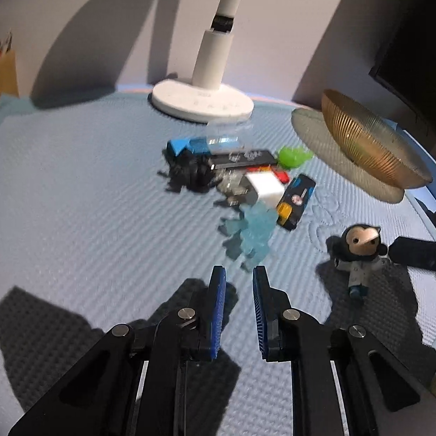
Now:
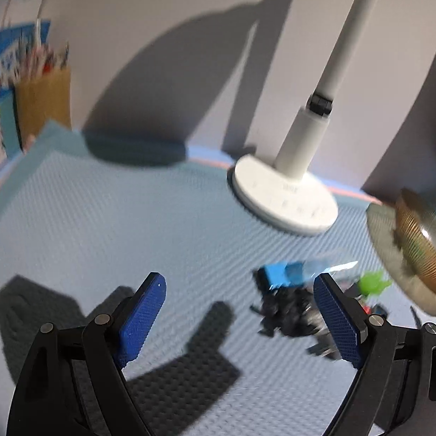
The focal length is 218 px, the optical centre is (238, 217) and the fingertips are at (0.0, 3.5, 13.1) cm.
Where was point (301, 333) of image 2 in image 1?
[203, 186]
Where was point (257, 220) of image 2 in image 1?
[171, 119]
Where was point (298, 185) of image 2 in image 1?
[213, 92]
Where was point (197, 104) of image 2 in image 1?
[121, 49]
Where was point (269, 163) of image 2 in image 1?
[187, 82]
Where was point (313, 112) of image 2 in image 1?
[217, 30]
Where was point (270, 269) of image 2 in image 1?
[175, 142]
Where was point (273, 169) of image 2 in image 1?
[190, 85]
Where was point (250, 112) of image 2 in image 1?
[167, 46]
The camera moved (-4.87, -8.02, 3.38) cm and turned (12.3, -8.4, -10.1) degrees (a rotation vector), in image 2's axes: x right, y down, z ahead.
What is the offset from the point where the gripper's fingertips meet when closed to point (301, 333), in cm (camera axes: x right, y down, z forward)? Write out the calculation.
Same point in image 1: (203, 186)
Lens distortion: too large to triangulate
Depth by eye ≈ 14.7 cm
Right of the camera ≈ 4.9 cm
Down from the camera ≈ 9.1 cm
Offset = (right, down, depth) - fingertips = (4.9, 9.1, 14.7) - (0.0, 3.5, 13.1) = (4.9, 5.6, 1.6) cm
Is that point where the fingertips would close? no
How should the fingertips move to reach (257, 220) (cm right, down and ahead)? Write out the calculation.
Same point in image 1: (171, 119)
Lens distortion: too large to triangulate
Depth by eye ≈ 23.9 cm
Right of the camera = (x - centre x) × depth / focal length = (257 - 238) × 23.9 / 218 = 2.1 cm
Down from the camera = (y - centre y) × depth / focal length = (220 - 217) × 23.9 / 218 = 0.3 cm
Offset = (right, down, depth) - fingertips = (2.1, 0.3, 23.9) - (0.0, 3.5, 13.1) = (2.1, -3.2, 10.8) cm
Is that point where the fingertips would close? no
